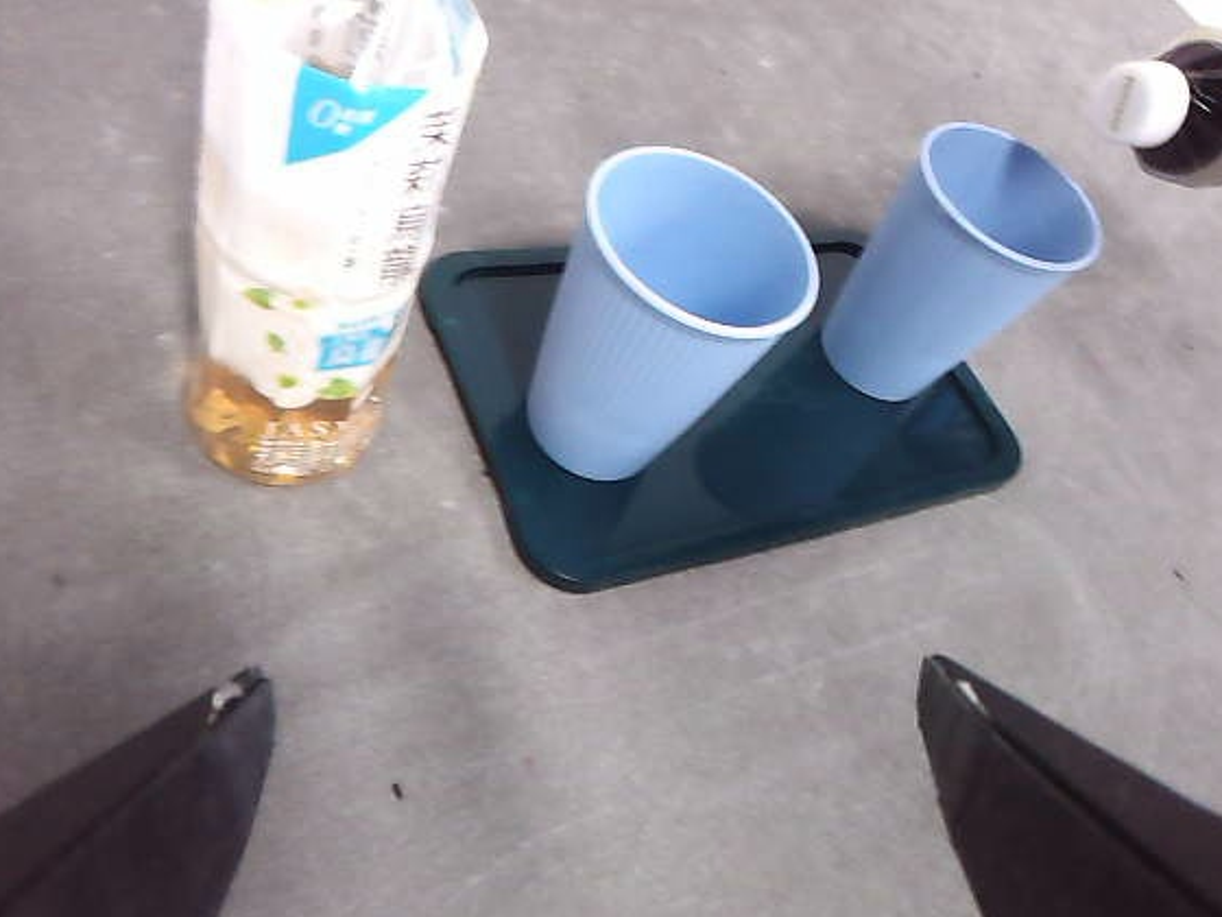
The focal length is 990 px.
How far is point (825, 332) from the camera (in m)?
0.479
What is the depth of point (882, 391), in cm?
47.0
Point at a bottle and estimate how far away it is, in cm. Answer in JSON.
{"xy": [348, 36], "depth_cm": 21.8}
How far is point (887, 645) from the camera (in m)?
0.400
